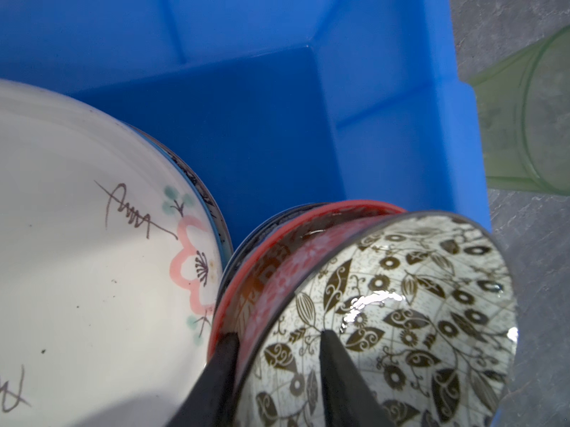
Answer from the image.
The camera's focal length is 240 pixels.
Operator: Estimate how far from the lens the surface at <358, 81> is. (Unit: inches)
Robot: Around 5.6 inches.
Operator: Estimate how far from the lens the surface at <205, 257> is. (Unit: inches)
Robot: Around 5.4 inches.
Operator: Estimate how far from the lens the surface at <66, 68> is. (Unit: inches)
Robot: Around 4.8 inches.
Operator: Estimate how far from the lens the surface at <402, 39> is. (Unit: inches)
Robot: Around 4.3 inches.
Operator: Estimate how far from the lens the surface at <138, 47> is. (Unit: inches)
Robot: Around 4.8 inches.
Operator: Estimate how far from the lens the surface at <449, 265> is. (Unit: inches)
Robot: Around 4.2 inches.
